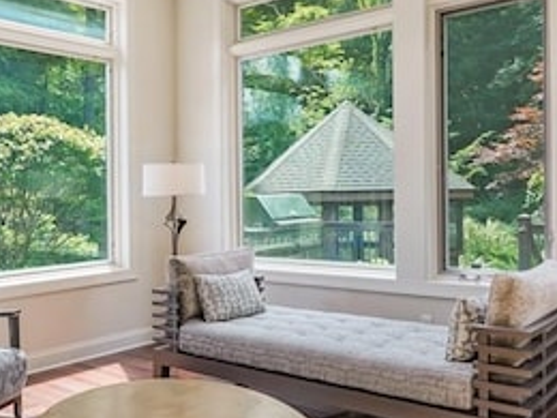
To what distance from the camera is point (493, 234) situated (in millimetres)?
4242

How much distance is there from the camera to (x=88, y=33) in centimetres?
494

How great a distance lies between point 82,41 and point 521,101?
123 inches

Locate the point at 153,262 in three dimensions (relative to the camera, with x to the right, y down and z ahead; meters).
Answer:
(-1.08, 0.45, 5.37)

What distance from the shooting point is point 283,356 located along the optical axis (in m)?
3.44

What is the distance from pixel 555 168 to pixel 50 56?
3482 millimetres

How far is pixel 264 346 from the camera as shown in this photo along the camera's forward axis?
3519 mm

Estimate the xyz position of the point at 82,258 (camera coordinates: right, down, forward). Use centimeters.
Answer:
(-157, 39, 495)

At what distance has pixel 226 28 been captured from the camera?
17.4 feet

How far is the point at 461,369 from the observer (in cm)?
298

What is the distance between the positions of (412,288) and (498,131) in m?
1.11

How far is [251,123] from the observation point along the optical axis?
5330 mm

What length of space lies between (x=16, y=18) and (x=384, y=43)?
103 inches

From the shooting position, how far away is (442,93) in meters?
4.38

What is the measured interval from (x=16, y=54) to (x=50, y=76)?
0.31 metres

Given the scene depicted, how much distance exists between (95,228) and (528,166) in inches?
123

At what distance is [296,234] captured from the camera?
202 inches

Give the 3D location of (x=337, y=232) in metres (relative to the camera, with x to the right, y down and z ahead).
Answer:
(0.41, 0.17, 4.91)

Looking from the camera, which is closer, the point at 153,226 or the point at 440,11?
the point at 440,11

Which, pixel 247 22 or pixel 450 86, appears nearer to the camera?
pixel 450 86

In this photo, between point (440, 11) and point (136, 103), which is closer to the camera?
point (440, 11)
